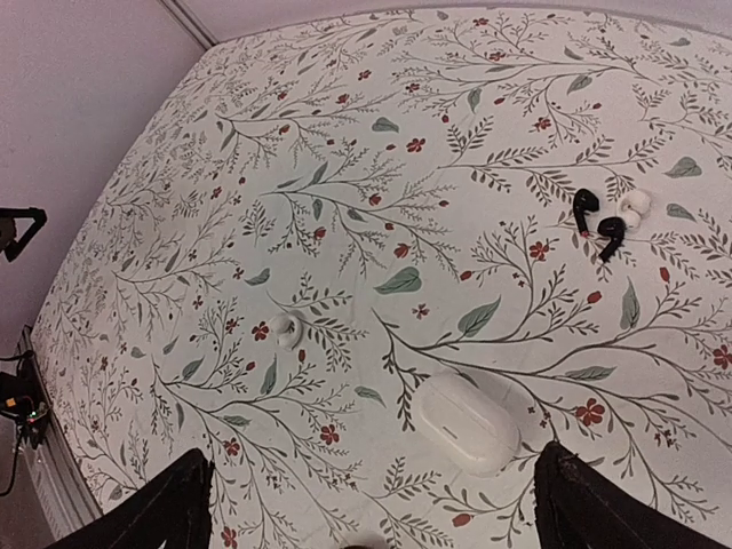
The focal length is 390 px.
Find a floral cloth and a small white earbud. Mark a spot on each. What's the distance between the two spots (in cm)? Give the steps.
Floral cloth: at (367, 176), depth: about 32.3 cm
Small white earbud: at (286, 325), depth: about 28.6 cm
Offset across the image: about 13.5 cm
Depth offset = 32.3 - 28.6 = 3.7 cm
Total distance = sqrt(offset across the image^2 + depth offset^2) = sqrt(13.5^2 + 3.7^2) = 14.0 cm
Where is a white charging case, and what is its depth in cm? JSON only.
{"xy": [455, 416], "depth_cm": 19.5}
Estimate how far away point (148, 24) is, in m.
0.61
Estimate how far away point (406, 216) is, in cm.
28.9
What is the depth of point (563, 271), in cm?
22.2
